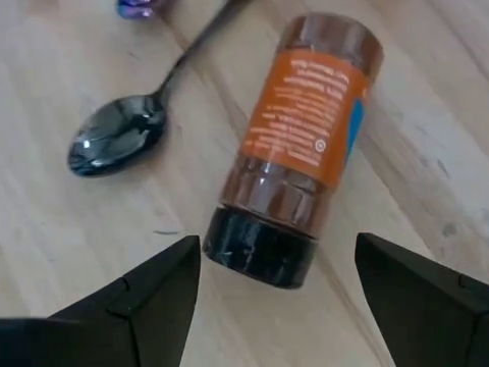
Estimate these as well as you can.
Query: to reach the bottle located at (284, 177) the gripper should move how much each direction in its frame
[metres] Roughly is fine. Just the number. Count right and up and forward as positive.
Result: (+0.00, +0.02, +0.02)
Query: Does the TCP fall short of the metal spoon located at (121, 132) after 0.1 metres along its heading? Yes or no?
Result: No
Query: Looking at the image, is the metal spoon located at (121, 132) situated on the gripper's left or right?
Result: left
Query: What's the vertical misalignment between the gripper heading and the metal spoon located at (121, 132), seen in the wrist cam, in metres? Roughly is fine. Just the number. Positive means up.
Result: +0.03
